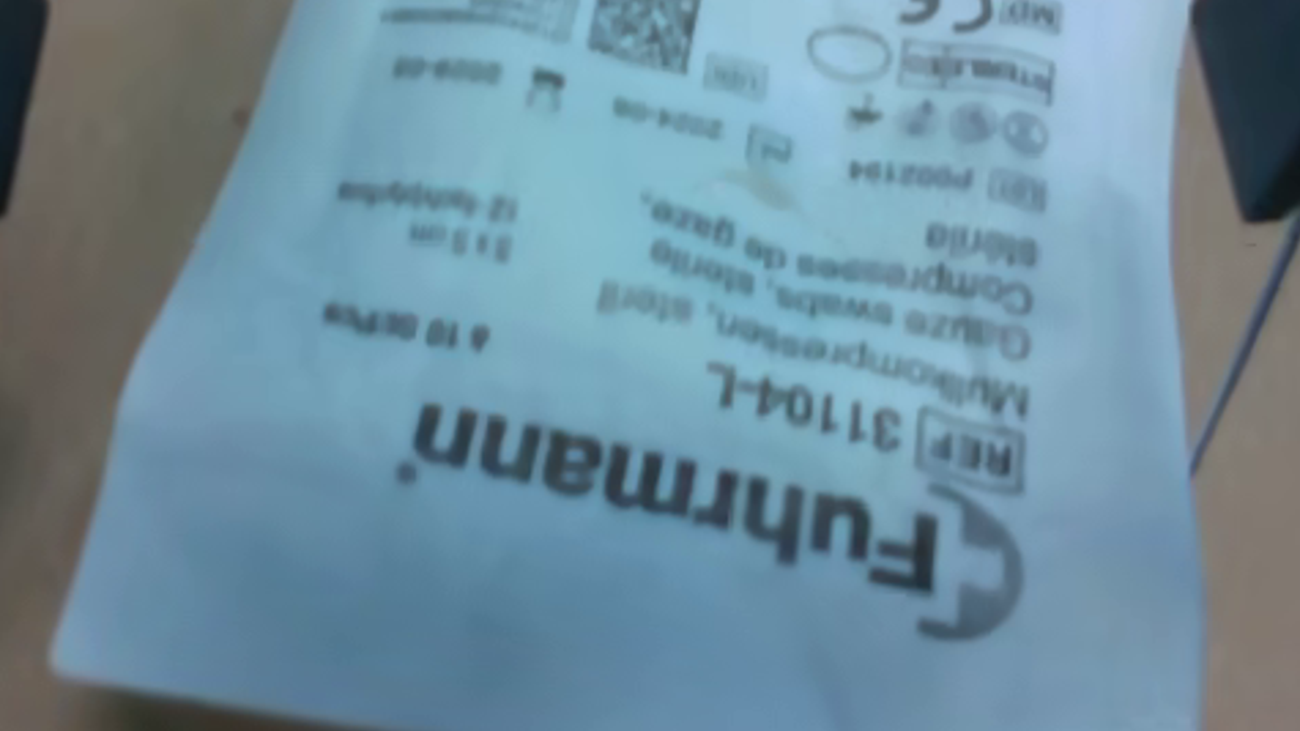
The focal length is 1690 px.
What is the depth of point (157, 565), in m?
0.112
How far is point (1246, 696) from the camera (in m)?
0.135
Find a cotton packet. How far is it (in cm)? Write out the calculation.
Pixel: (680, 340)
Endpoints: (196, 243), (1181, 392)
Apparent span = sqrt((1181 - 196)**2 + (392 - 243)**2) = 996 px
Physical span ~ 7.2 cm
Depth = focal length * physical span / apparent span = 1690 * 7.2 / 996 = 12.2 cm
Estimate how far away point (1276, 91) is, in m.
0.109
